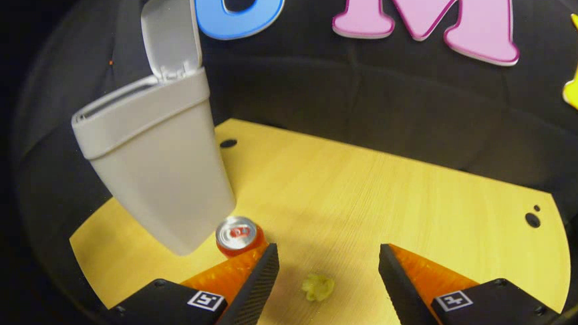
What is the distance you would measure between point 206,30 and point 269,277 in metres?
0.62

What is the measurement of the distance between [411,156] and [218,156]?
426 millimetres

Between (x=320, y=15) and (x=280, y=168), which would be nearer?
(x=320, y=15)

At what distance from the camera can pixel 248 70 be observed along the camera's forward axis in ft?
1.65

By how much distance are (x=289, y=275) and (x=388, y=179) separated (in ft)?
0.98

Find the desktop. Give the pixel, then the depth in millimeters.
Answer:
(399, 196), 375 millimeters

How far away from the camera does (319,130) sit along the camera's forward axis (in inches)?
21.68

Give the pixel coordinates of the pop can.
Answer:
(239, 236)

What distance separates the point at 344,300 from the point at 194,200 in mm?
272

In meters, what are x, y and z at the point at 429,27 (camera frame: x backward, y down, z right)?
(-0.233, -0.268, 0.227)

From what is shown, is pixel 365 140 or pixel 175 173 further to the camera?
pixel 365 140

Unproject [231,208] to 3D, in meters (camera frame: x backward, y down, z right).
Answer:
(-0.380, 0.097, -0.109)

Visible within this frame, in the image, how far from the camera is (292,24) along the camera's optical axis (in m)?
0.36

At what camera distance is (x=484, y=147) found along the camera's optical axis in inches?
12.61

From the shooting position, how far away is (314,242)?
321 millimetres

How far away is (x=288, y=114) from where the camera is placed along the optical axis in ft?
1.84

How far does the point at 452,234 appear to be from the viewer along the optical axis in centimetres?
27.5

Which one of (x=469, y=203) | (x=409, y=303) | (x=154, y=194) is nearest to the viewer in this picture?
(x=409, y=303)

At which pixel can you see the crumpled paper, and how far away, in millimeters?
(317, 287), 247 millimeters

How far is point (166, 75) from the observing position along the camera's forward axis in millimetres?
309
